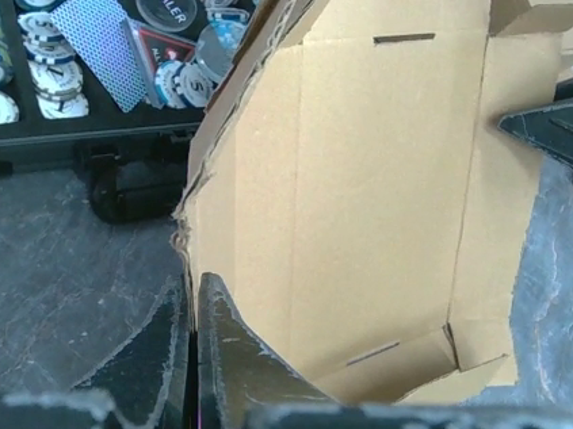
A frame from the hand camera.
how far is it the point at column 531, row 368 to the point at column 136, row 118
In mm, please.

439 millimetres

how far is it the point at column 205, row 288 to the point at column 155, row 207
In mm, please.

323 millimetres

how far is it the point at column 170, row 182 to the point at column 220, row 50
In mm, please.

115 millimetres

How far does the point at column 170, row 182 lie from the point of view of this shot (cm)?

45.1 centimetres

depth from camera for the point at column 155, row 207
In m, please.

0.440 metres

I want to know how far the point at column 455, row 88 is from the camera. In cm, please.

41.8 centimetres

